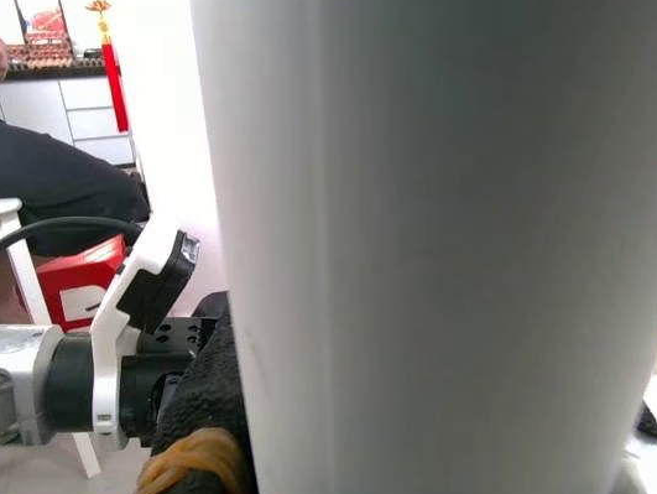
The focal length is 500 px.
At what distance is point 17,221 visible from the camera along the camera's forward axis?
881mm

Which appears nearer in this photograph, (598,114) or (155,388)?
(598,114)

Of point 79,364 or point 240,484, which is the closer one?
point 240,484

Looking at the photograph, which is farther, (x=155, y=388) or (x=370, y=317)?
(x=155, y=388)

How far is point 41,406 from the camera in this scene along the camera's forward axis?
0.23m

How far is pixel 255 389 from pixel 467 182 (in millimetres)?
37

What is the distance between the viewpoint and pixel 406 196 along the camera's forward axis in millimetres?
44

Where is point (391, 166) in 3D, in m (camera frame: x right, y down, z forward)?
(0.006, -0.007, 0.044)

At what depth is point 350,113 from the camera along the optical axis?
0.04 m

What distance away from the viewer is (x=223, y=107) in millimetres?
50

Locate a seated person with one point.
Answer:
[12,169]

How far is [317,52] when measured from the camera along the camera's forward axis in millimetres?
42

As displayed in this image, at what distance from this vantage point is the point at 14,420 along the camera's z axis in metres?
0.23

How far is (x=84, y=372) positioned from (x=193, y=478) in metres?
0.20

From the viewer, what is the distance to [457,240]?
0.149 ft

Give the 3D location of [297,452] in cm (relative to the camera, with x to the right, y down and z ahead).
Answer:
(-0.4, 2.5, 6.1)

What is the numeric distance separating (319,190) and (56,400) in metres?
0.24
